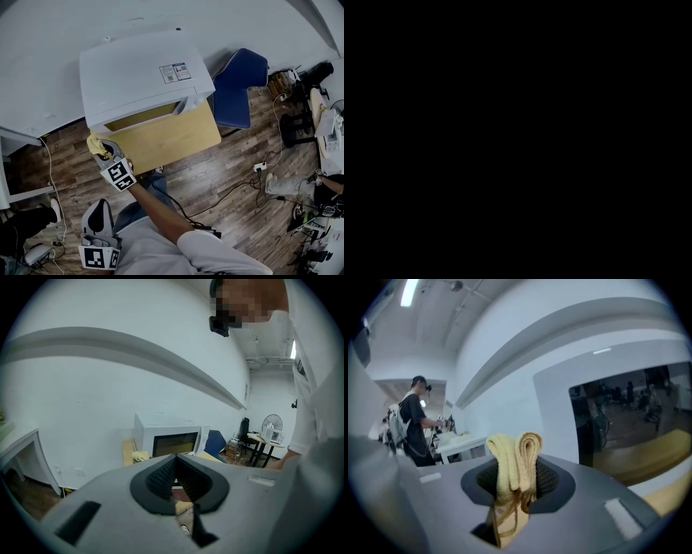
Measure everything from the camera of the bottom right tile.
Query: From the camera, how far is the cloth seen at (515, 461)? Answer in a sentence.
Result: Along the camera's viewing axis, the cloth seen at (515, 461) is 0.074 m out.
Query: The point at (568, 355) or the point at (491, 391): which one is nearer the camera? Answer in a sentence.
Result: In this photo, of the point at (568, 355) and the point at (491, 391), the one closer to the camera is the point at (568, 355).
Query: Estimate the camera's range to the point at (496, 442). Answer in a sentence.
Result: In camera coordinates, the point at (496, 442) has a depth of 0.085 m.
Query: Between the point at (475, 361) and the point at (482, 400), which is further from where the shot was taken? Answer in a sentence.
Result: Of the point at (482, 400) and the point at (475, 361), the one sitting further away is the point at (482, 400).
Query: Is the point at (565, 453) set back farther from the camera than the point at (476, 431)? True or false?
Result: false
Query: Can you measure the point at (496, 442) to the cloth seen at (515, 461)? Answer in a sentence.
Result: Taking depth into account, the point at (496, 442) and the cloth seen at (515, 461) are 0.028 m apart.
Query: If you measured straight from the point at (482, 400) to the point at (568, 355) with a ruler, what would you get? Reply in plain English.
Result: Straight-line distance, the point at (482, 400) to the point at (568, 355): 1.044 m.
